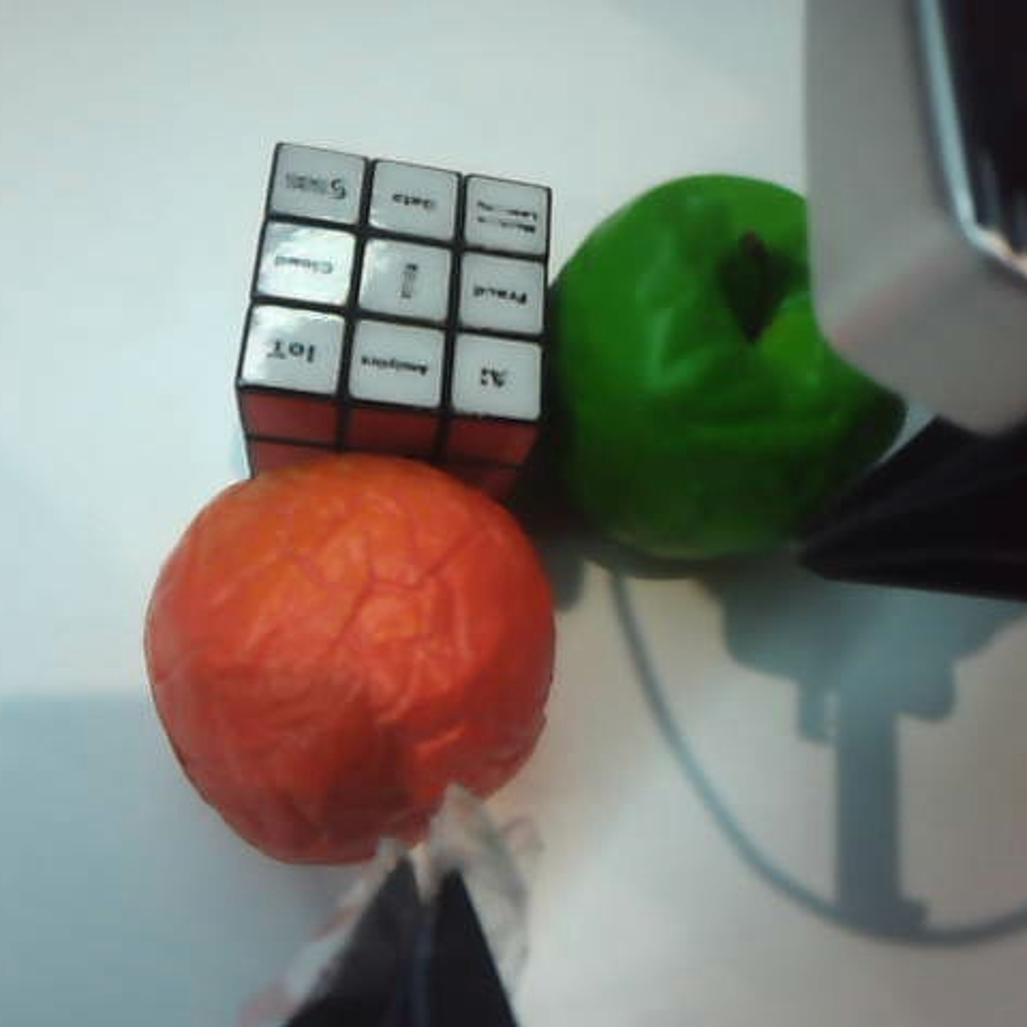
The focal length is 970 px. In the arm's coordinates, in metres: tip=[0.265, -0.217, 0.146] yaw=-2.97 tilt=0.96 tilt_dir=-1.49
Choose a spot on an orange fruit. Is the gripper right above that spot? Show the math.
Orange fruit: pixel (354, 621)
Where the gripper would land: (392, 946)
Gap right in the picture ≈ -0.011 m
Gap up in the picture ≈ 0.042 m
Picture right, in the arm's axes = (cos(yaw), sin(yaw)) = (cos(-2.97), sin(-2.97)) = (-0.985, -0.171)
Picture up, in the arm's axes = (-sin(yaw), cos(yaw)) = (0.171, -0.985)
Move = gap right × picture right + gap up × picture up = -0.011 × (-0.985, -0.171) + 0.042 × (0.171, -0.985) = (0.018, -0.039) m
Goal = tip + move = (0.265, -0.217) + (0.018, -0.039) = (0.283, -0.256) m
Length of the move = √(0.018² + (-0.039)²) = 0.043 m
Lined up (within 0.02 m)? 0.043 ≥ 0.02, so no
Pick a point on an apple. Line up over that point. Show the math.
Apple: pixel (715, 418)
Where the gripper would land: (392, 946)
Gap right in the picture ≈ 0.052 m
Gap up in the picture ≈ 0.089 m
Picture right, in the arm's axes = (cos(yaw), sin(yaw)) = (cos(-2.97), sin(-2.97)) = (-0.985, -0.171)
Picture up, in the arm's axes = (-sin(yaw), cos(yaw)) = (0.171, -0.985)
Move = gap right × picture right + gap up × picture up = 0.052 × (-0.985, -0.171) + 0.089 × (0.171, -0.985) = (-0.036, -0.097) m
Goal = tip + move = (0.265, -0.217) + (-0.036, -0.097) = (0.229, -0.314) m
Length of the move = √((-0.036)² + (-0.097)²) = 0.103 m
Lined up before moving (within 0.02 m)? 0.103 ≥ 0.02, so no
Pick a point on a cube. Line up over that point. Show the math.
Cube: pixel (396, 315)
Where the gripper would land: (392, 946)
Gap right in the picture ≈ -0.009 m
Gap up in the picture ≈ 0.106 m
Picture right, in the arm's axes = (cos(yaw), sin(yaw)) = (cos(-2.97), sin(-2.97)) = (-0.985, -0.171)
Picture up, in the arm's axes = (-sin(yaw), cos(yaw)) = (0.171, -0.985)
Move = gap right × picture right + gap up × picture up = -0.009 × (-0.985, -0.171) + 0.106 × (0.171, -0.985) = (0.027, -0.103) m
Goal = tip + move = (0.265, -0.217) + (0.027, -0.103) = (0.292, -0.320) m
Length of the move = √(0.027² + (-0.103)²) = 0.106 m
Lined up before moving (within 0.02 m)? 0.106 ≥ 0.02, so no
